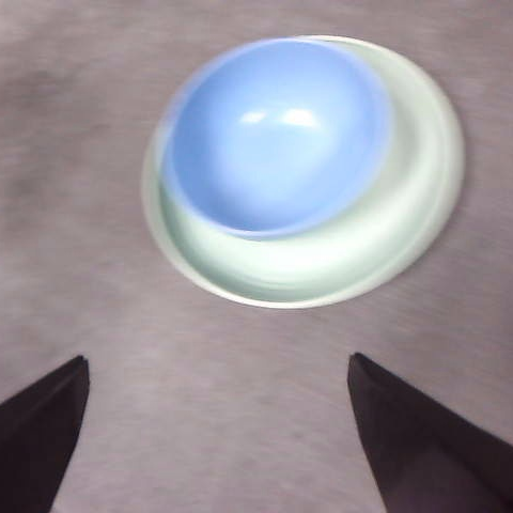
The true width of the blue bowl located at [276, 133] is 14 cm.
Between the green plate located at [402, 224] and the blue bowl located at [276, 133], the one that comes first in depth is the green plate.
